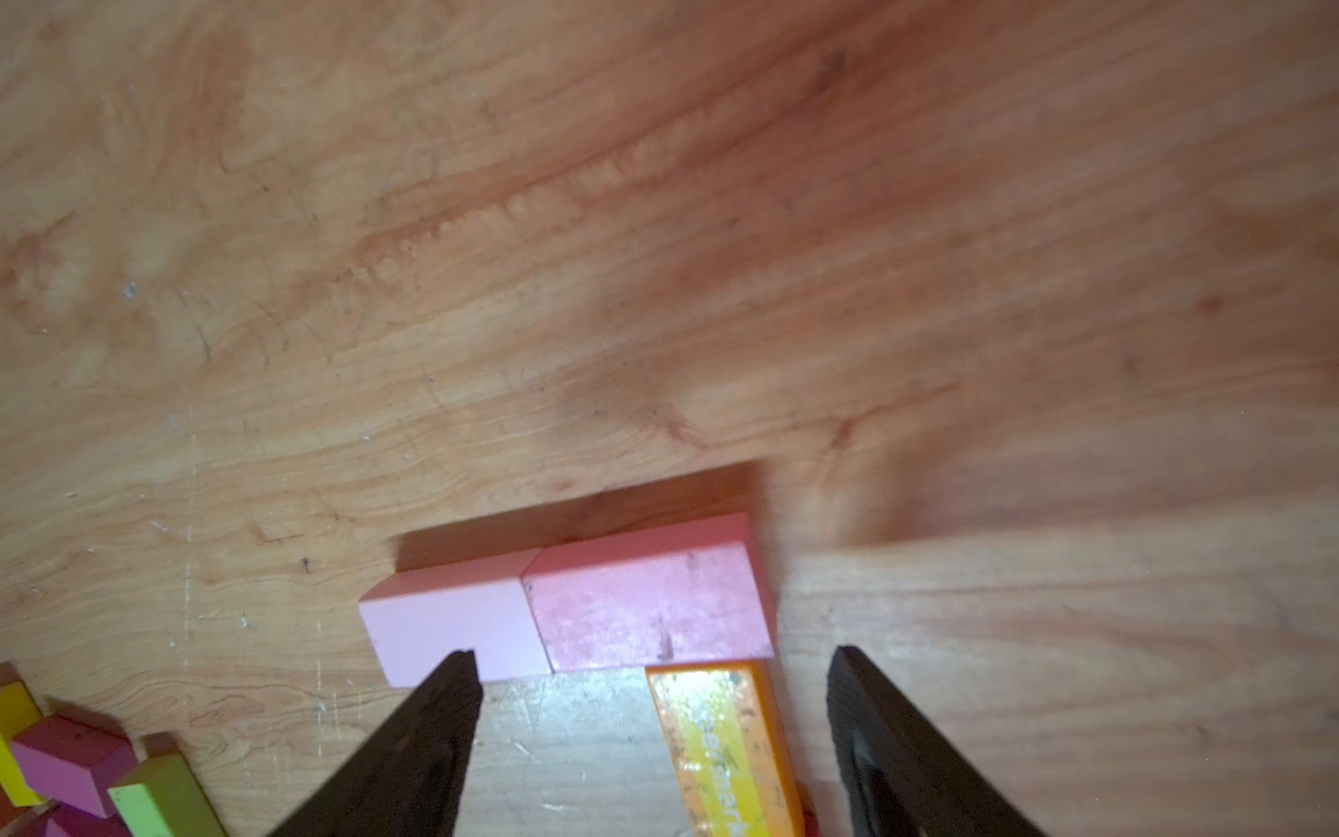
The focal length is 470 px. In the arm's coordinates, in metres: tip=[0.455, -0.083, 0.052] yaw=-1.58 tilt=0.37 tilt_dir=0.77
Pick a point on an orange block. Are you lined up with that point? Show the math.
Orange block: at (724, 745)
Spot straight below the gripper: (680, 619)
Offset right in the picture ~ 0.011 m
Offset up in the picture ~ -0.033 m
Picture right, in the arm's axes = (cos(yaw), sin(yaw)) = (cos(-1.58), sin(-1.58)) = (-0.009, -1.000)
Picture up, in the arm's axes = (-sin(yaw), cos(yaw)) = (1.000, -0.009)
Move = offset right * picture right + offset up * picture up = 0.011 * (-0.009, -1.000) + (-0.033) * (1.000, -0.009) = (-0.033, -0.011) m
Goal = tip + move = (0.455, -0.083) + (-0.033, -0.011) = (0.422, -0.094) m
Length of the move = sqrt((-0.033)**2 + (-0.011)**2) = 0.035 m
Lined up (within 0.02 m)? 0.035 >= 0.02, so no
